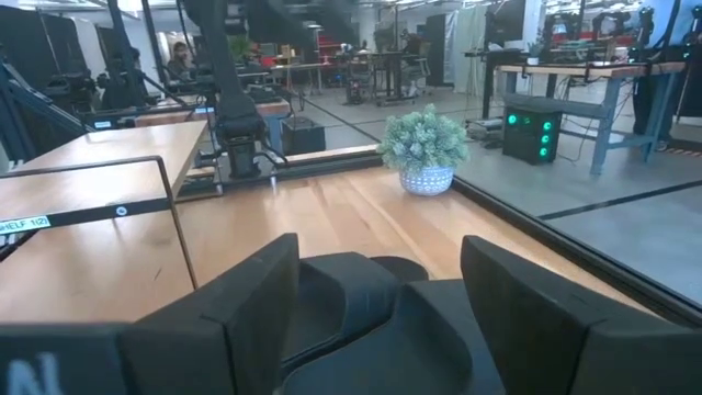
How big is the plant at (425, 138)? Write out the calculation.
Actual size ≈ 14.3 cm
Edges: (380, 145), (465, 132)
Size in the image = √((465 - 380)² + (145 - 132)²) = 86 px
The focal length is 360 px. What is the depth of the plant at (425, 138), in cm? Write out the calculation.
Depth = focal length × actual size / size in the image = 360 × 14.3 / 86 = 59.9 cm
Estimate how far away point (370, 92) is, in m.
4.585
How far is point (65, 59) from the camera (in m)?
2.575
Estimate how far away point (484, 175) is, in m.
3.186
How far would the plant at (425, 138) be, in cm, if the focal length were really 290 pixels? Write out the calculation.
Depth = focal length × actual size / size in the image = 290 × 14.3 / 86 = 48.2 cm
